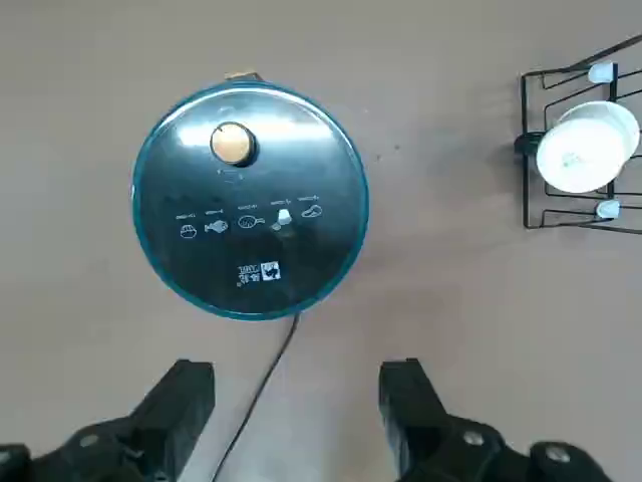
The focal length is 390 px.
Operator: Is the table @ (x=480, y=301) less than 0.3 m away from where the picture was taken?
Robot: no
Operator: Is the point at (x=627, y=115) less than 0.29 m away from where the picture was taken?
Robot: no
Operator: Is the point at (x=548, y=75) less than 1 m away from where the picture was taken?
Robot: yes
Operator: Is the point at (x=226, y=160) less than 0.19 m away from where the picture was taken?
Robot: no
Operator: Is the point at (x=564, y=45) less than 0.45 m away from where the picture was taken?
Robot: no
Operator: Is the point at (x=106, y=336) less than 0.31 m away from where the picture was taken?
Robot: no
